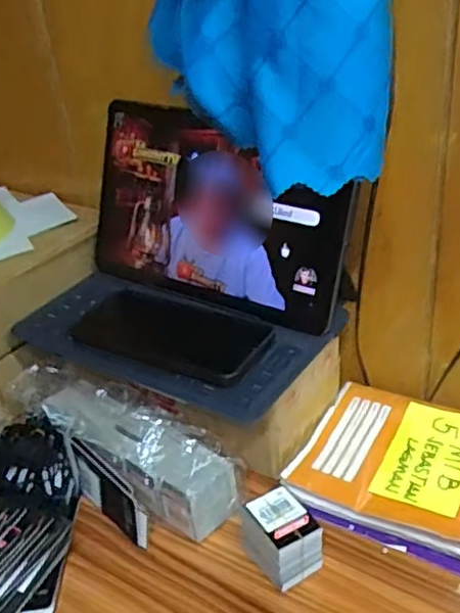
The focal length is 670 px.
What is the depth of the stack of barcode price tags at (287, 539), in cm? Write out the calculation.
Opposite edges: (251, 500), (311, 575)
Actual span: about 7.2 cm
Span in the image = sqrt((311 - 251)^2 + (575 - 500)^2) = 96 px
Depth = focal length * actual span / span in the image = 670 * 7.2 / 96 = 50.2 cm
